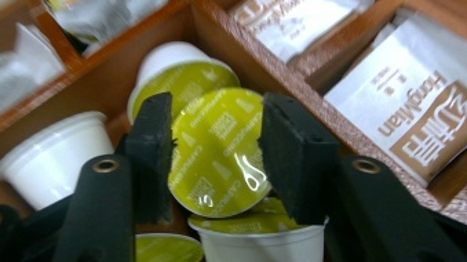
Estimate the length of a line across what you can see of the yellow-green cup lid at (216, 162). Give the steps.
True span ~ 4.6 cm
Opposite edges: (210, 92), (222, 217)
Span in pixels = sqrt((222 - 210)**2 + (217 - 92)**2) = 126 px
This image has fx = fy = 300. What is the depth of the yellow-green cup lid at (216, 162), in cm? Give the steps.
Depth = focal length * true span / span in pixels = 300 * 4.6 / 126 = 11.0 cm
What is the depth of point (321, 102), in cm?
10.9
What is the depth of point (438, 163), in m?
0.105
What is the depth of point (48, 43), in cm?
14.5
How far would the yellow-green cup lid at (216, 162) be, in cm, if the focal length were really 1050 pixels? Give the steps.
Depth = focal length * true span / span in pixels = 1050 * 4.6 / 126 = 38.3 cm
